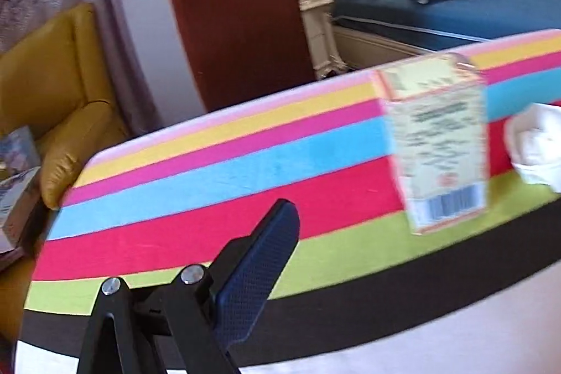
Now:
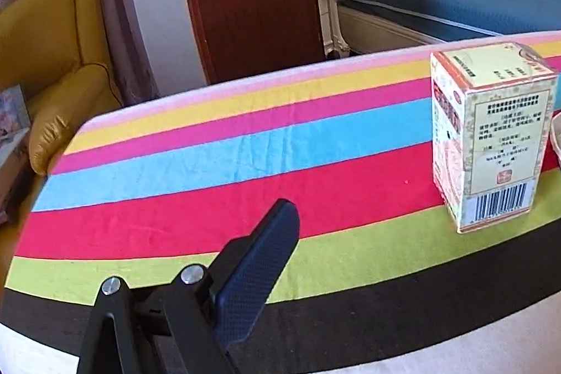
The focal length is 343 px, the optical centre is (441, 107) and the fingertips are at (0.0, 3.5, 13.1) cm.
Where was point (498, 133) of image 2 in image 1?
[430, 140]
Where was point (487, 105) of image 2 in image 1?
[412, 114]
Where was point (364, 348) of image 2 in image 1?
[326, 340]
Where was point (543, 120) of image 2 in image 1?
[478, 124]
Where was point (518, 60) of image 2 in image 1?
[446, 70]
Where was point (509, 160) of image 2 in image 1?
[450, 164]
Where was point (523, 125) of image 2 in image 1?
[456, 130]
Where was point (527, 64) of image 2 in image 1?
[455, 73]
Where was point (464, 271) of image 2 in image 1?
[418, 270]
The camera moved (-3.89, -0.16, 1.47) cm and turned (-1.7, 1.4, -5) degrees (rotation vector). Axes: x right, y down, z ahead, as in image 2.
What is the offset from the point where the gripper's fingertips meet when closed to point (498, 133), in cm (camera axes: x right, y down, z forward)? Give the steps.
Same point in image 1: (430, 140)
Lens distortion: small
With the camera's turn undone = (430, 140) rotated by (1.7, -1.4, 5) degrees = (419, 128)
Disparity in x = 419 - 498 = -79 px
Pixels from centre = 419 - 441 = -22 px
Depth = (focal length * move right - pixels from centre * move ahead) / disparity = (343 * (-3.89) - (-22) * 1.47) / (-79) = (-1334.27 - (-32.34)) / (-79) = -1301.93 / (-79) = 16.5 cm
Right of the camera = (x - centre x) * depth / focal length = (498 - 441) * 16.5 / 343 = 2.7 cm
Down from the camera = (y - centre y) * depth / focal length = (133 - 107) * 16.5 / 343 = 1.3 cm
Offset = (right, down, depth) - fingertips = (2.7, 1.3, 16.5) - (0.0, 3.5, 13.1) = (2.7, -2.2, 3.4) cm
Would closing now pinch that exact spot? no
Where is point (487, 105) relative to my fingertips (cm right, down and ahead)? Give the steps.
Same point in image 1: (412, 114)
Lens distortion: small
With the camera's turn undone = (412, 114) rotated by (1.7, -1.4, 5) degrees = (403, 101)
Disparity in x = 403 - 487 = -84 px
Pixels from centre = 403 - 441 = -38 px
Depth = (focal length * move right - pixels from centre * move ahead) / disparity = (343 * (-3.89) - (-38) * 1.47) / (-84) = (-1334.27 - (-55.86)) / (-84) = -1278.41 / (-84) = 15.2 cm
Right of the camera = (x - centre x) * depth / focal length = (487 - 441) * 15.2 / 343 = 2.0 cm
Down from the camera = (y - centre y) * depth / focal length = (105 - 107) * 15.2 / 343 = -0.1 cm
Offset = (right, down, depth) - fingertips = (2.0, -0.1, 15.2) - (0.0, 3.5, 13.1) = (2.0, -3.6, 2.1) cm
Would closing now pinch that exact spot? no
